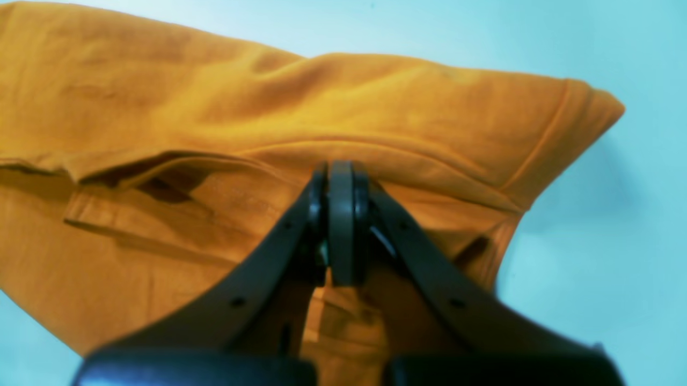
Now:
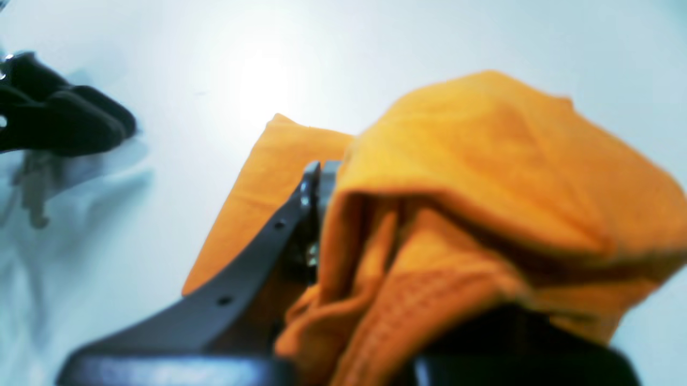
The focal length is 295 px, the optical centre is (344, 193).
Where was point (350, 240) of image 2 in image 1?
moved
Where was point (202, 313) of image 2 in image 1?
on the gripper
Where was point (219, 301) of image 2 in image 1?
on the gripper
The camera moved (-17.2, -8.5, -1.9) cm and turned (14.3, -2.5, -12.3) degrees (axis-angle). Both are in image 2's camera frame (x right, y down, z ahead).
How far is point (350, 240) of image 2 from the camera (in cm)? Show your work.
Match in image 1: it moved, so can't triangulate
Depth by eye ≈ 8.9 cm
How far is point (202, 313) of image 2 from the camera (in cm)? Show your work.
Match in image 1: it moves with the camera, so can't triangulate
Depth by eye ≈ 5.7 cm
